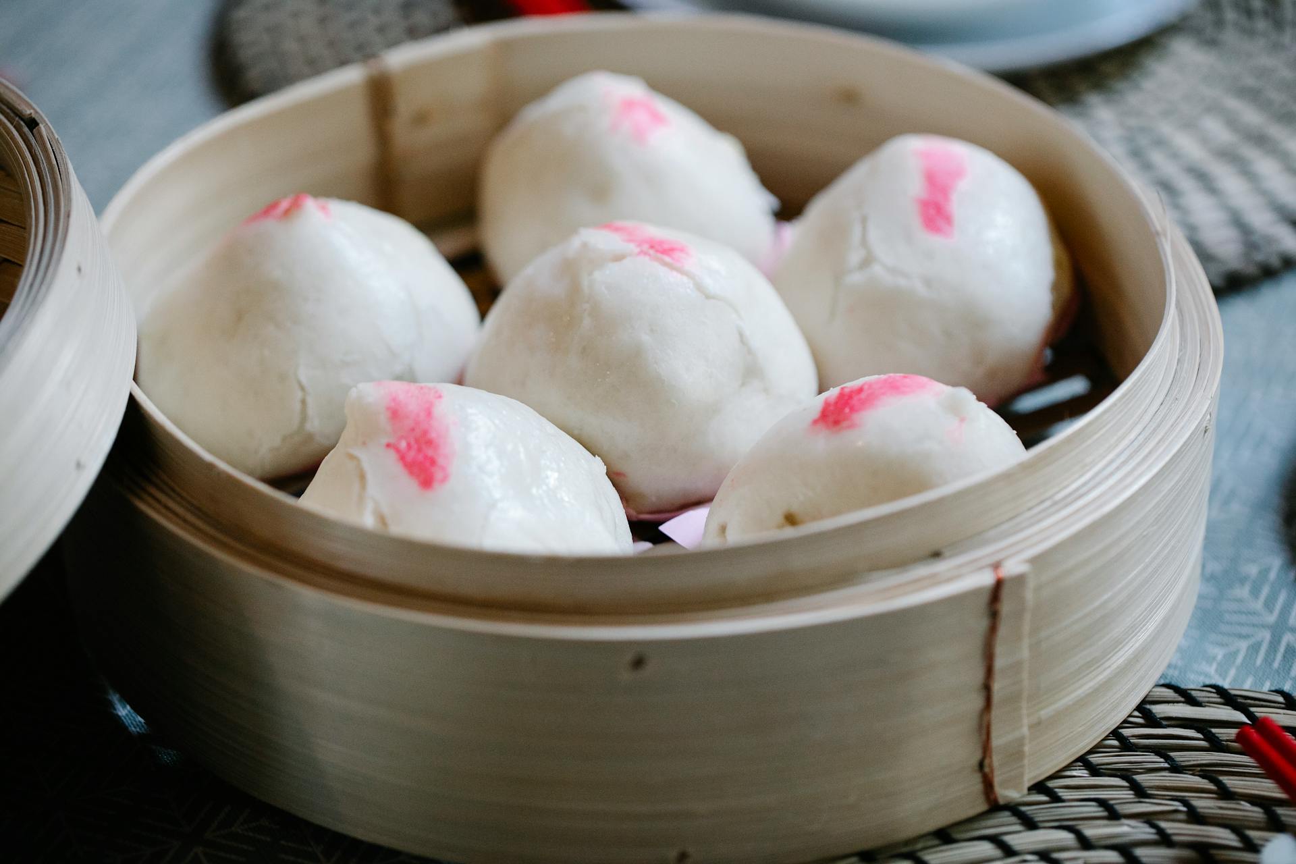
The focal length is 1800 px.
> How about the white steamed bun at (647,355), does it exceed 4 inches across?
no
> Give me the width of the peach-shaped bao at (300,328), please. Use inches. Number only.
2.4
